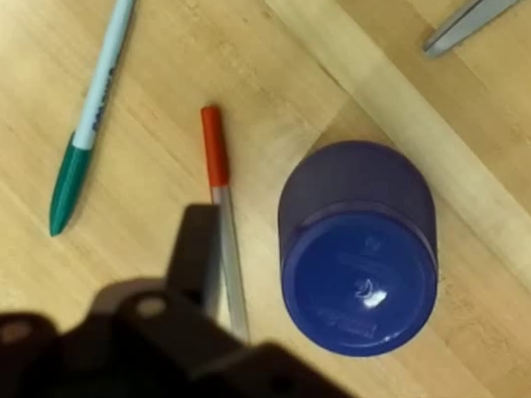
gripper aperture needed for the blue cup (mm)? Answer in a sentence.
The width of the blue cup is 58 millimeters.
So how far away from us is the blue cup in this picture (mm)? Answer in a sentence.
Seen from the camera, the blue cup lies at a depth of 270 millimeters.
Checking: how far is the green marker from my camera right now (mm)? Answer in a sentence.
From where the picture was taken, the green marker is about 387 millimeters away.
